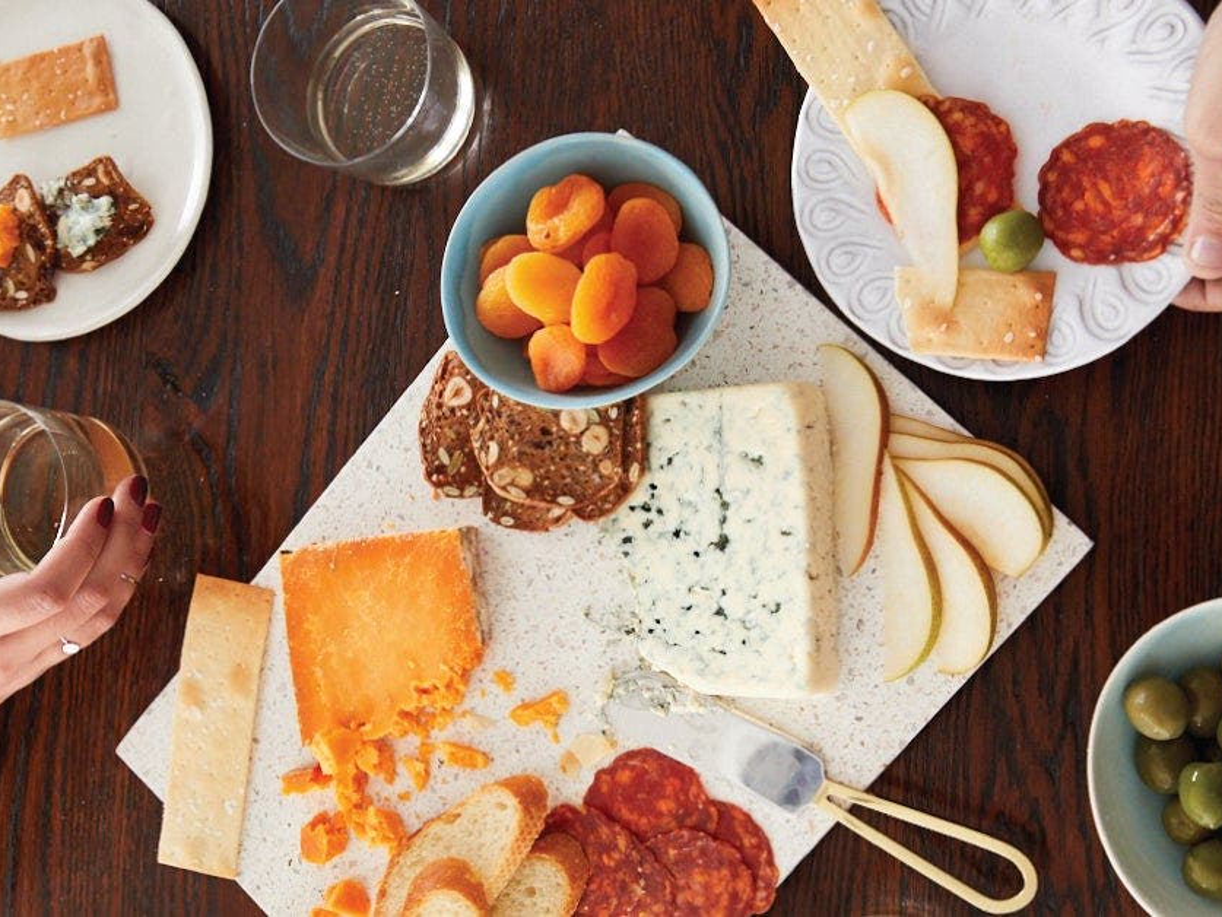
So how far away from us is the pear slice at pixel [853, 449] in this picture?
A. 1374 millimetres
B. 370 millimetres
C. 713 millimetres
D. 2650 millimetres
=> C
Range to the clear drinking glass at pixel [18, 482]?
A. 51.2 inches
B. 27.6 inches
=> B
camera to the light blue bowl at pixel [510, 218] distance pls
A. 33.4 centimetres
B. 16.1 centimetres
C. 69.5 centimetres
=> C
